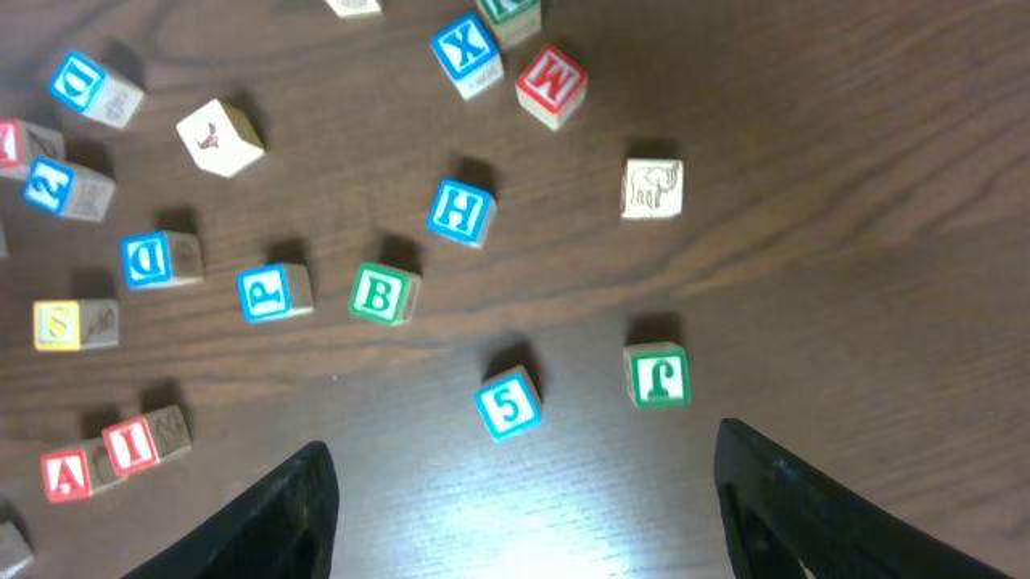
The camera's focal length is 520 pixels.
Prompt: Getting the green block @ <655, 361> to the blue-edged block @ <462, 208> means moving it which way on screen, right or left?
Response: left

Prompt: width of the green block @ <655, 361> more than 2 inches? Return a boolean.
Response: False

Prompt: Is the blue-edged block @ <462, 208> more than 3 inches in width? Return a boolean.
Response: False

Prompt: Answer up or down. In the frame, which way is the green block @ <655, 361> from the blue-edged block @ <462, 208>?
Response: down

